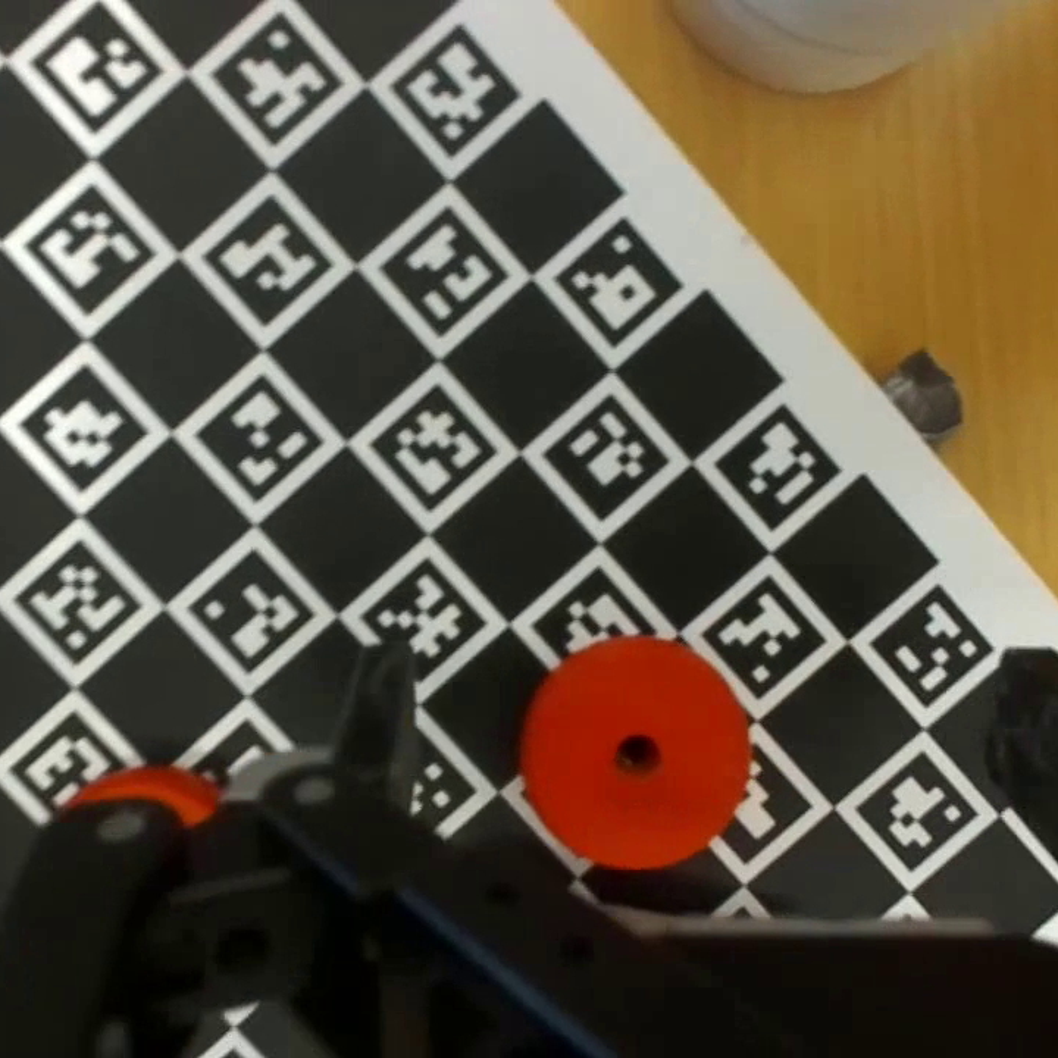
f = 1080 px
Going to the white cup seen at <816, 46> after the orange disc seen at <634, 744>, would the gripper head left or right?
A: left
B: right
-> B: right
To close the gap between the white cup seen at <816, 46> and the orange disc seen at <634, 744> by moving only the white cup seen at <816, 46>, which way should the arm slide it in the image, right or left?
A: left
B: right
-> A: left
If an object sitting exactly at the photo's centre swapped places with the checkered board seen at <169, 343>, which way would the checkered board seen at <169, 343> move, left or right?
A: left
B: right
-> B: right
